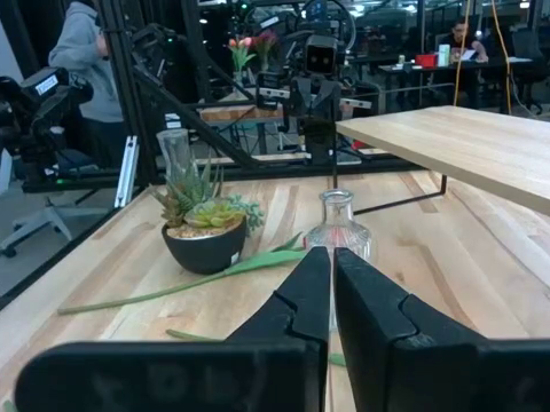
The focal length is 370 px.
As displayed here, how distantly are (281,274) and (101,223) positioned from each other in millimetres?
357

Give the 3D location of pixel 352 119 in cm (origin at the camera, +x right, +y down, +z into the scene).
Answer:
(11.1, -12.4, 52.5)

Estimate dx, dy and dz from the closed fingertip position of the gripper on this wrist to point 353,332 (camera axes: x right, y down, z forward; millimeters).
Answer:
(-2, 9, -30)

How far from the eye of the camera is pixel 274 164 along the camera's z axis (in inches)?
31.23

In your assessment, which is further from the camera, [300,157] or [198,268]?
[300,157]

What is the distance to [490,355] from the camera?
0.108 ft

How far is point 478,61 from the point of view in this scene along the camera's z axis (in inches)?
142.37

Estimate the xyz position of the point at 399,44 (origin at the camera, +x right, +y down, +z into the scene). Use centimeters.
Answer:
(140.8, -183.4, 408.2)

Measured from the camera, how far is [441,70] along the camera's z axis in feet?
11.74

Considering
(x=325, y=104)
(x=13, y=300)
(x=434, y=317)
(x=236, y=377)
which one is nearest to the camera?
(x=236, y=377)

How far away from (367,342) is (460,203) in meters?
0.57

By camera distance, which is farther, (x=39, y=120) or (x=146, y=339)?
(x=39, y=120)

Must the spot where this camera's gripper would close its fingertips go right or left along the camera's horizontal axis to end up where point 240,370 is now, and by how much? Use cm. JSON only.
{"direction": "left", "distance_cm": 2.2}

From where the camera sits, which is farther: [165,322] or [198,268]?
[198,268]

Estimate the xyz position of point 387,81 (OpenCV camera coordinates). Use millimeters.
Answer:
(1138, -1251, 3654)

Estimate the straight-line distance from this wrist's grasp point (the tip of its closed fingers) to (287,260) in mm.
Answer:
343

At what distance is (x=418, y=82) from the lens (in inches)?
143.40

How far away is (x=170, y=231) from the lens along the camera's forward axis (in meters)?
0.45

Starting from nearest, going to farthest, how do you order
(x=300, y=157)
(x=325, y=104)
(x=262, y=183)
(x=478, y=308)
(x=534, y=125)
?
(x=478, y=308) → (x=534, y=125) → (x=325, y=104) → (x=262, y=183) → (x=300, y=157)

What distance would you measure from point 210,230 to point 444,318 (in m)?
0.38

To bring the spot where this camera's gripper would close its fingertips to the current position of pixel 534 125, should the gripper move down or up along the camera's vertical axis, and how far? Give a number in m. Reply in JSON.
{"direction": "up", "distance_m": 0.108}

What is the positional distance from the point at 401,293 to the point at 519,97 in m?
4.88

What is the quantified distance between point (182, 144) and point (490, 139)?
0.40m

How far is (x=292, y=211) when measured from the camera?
607 mm

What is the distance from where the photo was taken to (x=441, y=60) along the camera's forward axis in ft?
11.57

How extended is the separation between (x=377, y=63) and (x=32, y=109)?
355.6 cm

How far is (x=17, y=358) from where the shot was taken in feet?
1.20
